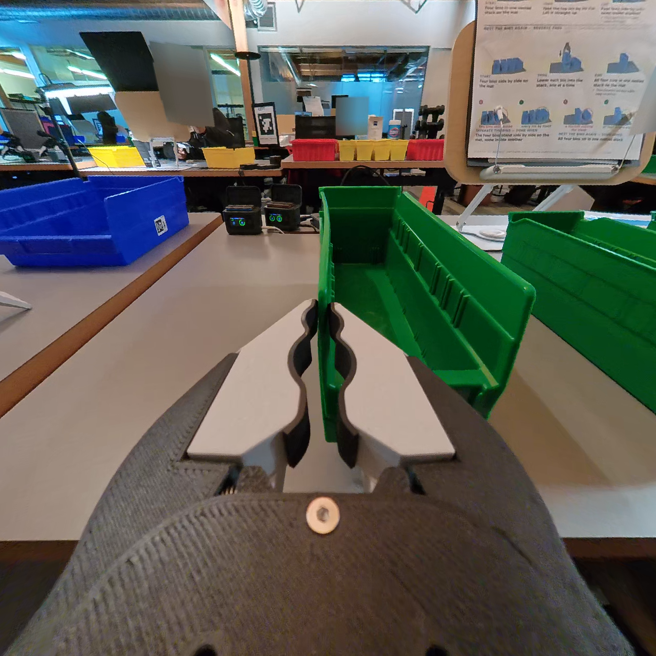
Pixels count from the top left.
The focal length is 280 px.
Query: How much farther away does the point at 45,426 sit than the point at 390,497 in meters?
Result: 0.161
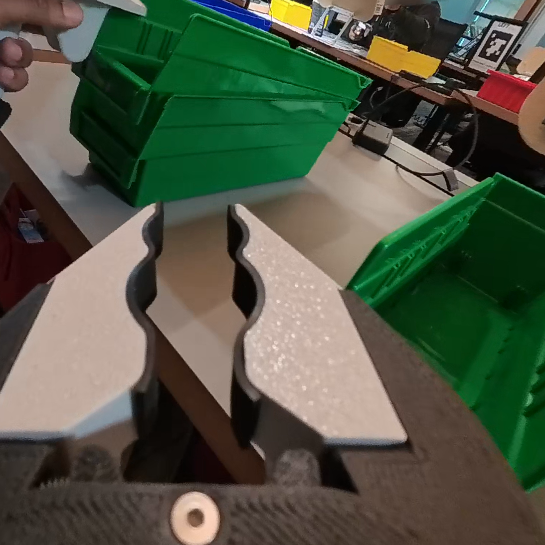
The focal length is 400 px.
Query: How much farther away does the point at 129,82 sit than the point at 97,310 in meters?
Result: 0.172
